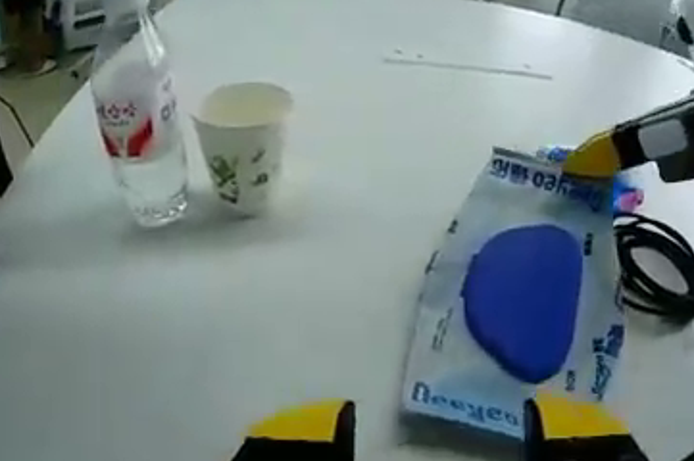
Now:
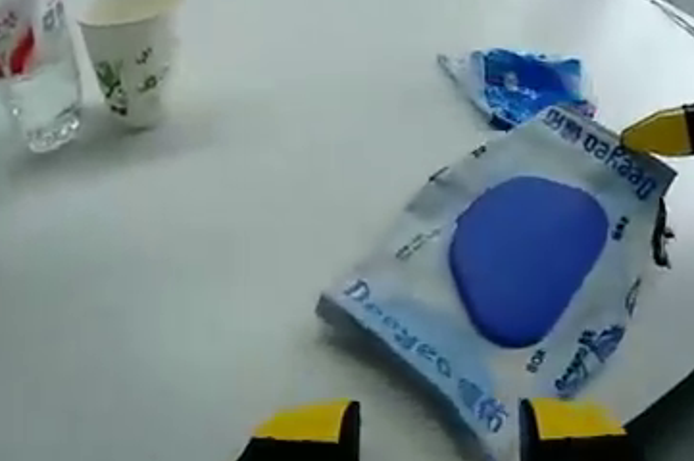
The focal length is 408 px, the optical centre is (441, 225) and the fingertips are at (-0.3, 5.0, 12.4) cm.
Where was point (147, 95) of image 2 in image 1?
[258, 188]
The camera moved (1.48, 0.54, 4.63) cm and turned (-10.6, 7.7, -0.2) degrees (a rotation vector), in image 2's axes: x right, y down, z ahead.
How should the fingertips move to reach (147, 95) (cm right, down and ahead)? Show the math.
In image 1: (258, 188)
Lens distortion: too large to triangulate
Depth ~ 18.7 cm
Right of the camera ~ -17.5 cm
Down from the camera ~ -7.8 cm
Offset = (right, down, depth) - fingertips = (-17.5, -7.8, 18.7) - (-0.3, 5.0, 12.4) = (-17.2, -12.8, 6.3) cm
Would the fingertips close on that exact spot? no
